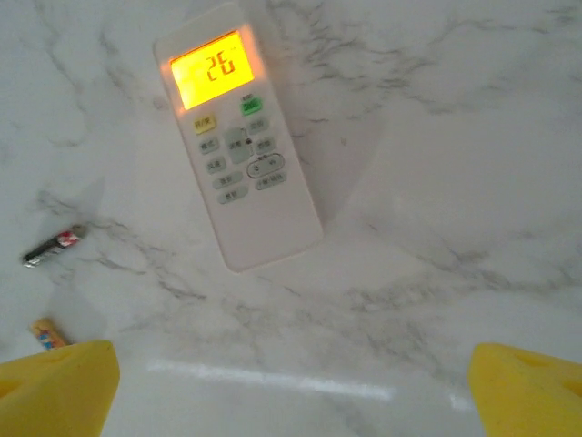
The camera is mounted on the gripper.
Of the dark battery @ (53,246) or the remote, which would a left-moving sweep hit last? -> the dark battery
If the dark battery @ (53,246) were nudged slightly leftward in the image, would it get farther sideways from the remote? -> yes
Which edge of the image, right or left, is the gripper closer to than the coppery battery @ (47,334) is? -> right
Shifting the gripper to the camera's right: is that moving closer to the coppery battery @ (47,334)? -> no
